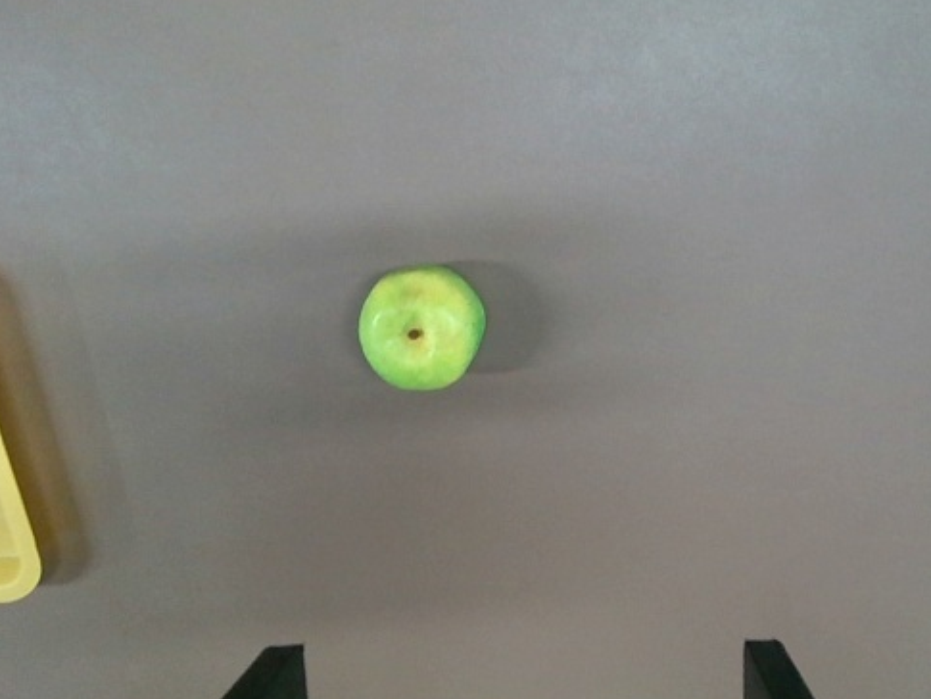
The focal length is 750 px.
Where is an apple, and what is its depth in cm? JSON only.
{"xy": [423, 313], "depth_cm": 45.7}
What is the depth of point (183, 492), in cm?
57.0
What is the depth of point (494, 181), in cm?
49.6
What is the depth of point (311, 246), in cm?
51.0
